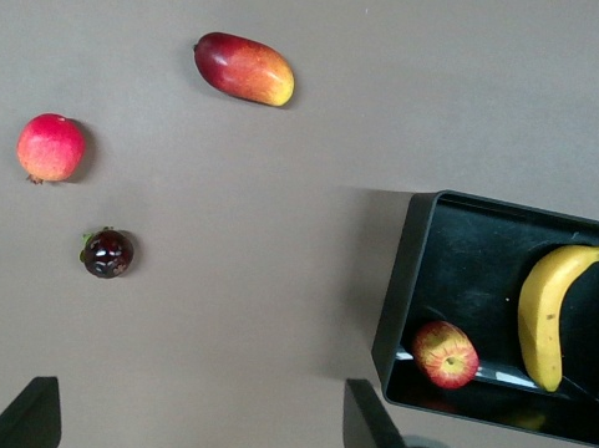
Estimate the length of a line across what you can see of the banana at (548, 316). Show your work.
Actual span ≈ 16.3 cm
Opposite edges: (526, 368), (580, 245)
Apparent span = √((580 - 526)² + (368 - 245)²) = 134 px
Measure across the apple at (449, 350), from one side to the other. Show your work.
Actual span ≈ 6.6 cm
Opposite edges: (423, 374), (466, 336)
Apparent span = √((466 - 423)² + (374 - 336)²) = 57 px
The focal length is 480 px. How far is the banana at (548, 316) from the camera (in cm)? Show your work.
Depth = focal length · actual span / apparent span = 480 · 16.3 / 134 = 58.4 cm
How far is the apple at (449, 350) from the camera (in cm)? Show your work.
Depth = focal length · actual span / apparent span = 480 · 6.6 / 57 = 55.6 cm
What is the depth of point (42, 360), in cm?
65.4
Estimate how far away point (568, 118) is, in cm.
57.5
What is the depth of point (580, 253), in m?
0.561
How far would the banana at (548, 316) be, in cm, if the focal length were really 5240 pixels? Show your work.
Depth = focal length · actual span / apparent span = 5240 · 16.3 / 134 = 637.4 cm
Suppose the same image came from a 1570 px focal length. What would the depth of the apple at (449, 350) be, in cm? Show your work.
Depth = focal length · actual span / apparent span = 1570 · 6.6 / 57 = 181.8 cm
